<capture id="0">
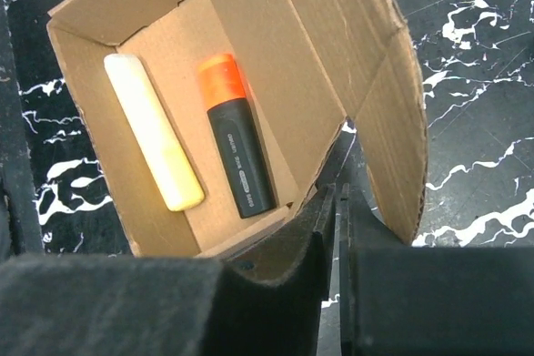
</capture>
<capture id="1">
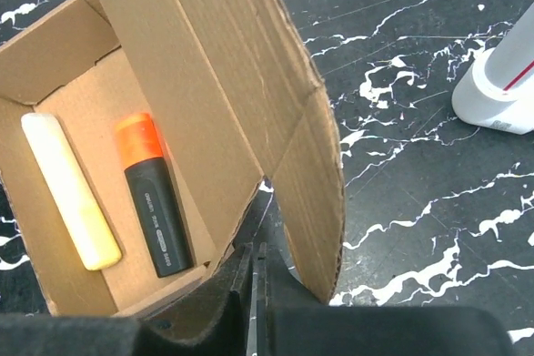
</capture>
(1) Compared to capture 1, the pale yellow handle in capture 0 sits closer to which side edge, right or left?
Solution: right
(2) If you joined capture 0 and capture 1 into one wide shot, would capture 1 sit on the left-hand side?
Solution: no
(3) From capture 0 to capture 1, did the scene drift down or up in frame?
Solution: down
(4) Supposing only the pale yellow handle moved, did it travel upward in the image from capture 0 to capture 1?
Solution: no
